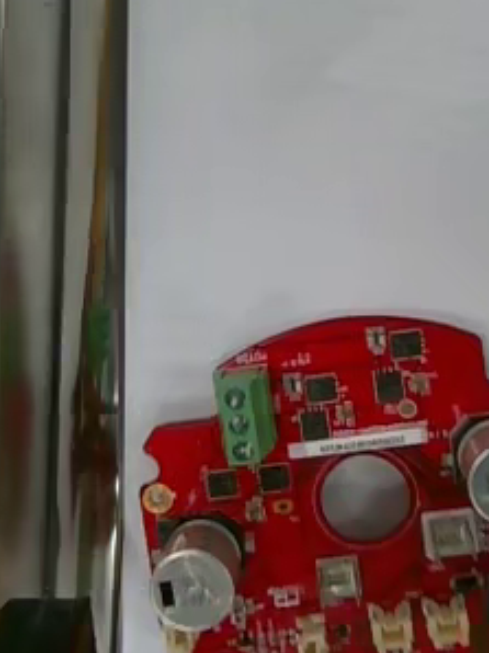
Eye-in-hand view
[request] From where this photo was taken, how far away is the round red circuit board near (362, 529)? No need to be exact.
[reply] Approximately 18 centimetres.
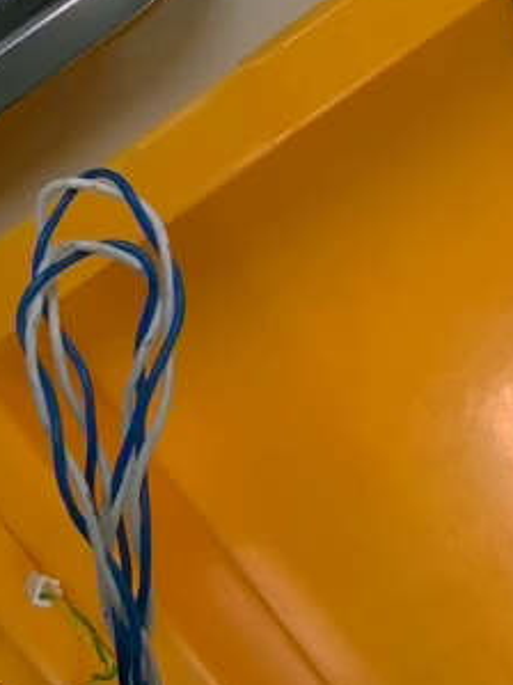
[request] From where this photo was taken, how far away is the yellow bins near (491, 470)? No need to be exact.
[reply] Approximately 26 centimetres.
